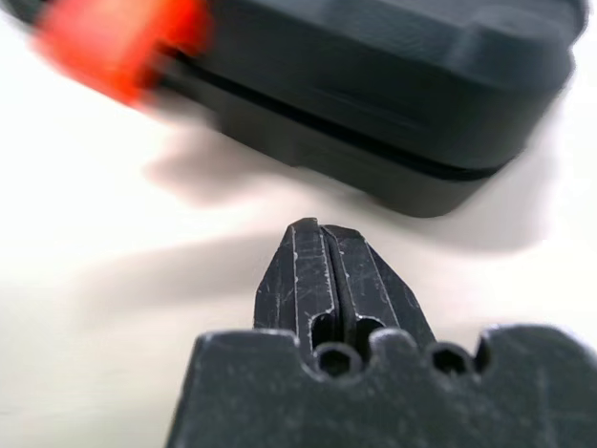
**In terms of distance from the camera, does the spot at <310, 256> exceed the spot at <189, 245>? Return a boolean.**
false

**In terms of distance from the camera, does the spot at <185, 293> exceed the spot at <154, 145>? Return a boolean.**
false

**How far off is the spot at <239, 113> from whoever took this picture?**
about 12.9 cm

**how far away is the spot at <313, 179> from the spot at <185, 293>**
about 6.0 cm

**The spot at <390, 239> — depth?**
about 13.2 cm

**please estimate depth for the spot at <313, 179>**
about 14.0 cm

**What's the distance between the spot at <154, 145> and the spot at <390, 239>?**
about 9.4 cm

